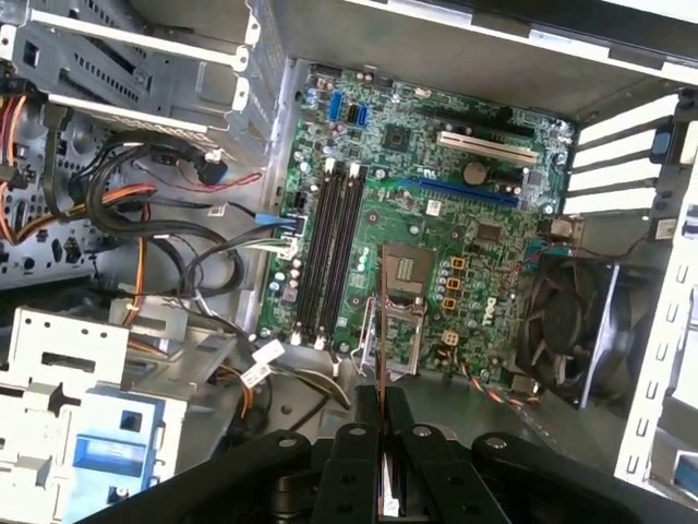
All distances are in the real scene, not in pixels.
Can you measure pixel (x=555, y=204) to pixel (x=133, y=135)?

About 34.5cm apart.

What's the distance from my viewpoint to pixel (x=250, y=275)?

Roughly 38.4cm.

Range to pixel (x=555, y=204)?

About 38.8cm from the camera.

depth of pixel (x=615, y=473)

It's about 23.9cm away.

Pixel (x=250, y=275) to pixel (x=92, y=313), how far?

That's roughly 12.7cm.

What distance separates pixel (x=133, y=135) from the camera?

Somewhere near 27.5cm.

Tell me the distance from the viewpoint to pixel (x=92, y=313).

About 33.6cm.

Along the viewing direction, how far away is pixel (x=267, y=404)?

It's about 39.5cm away.

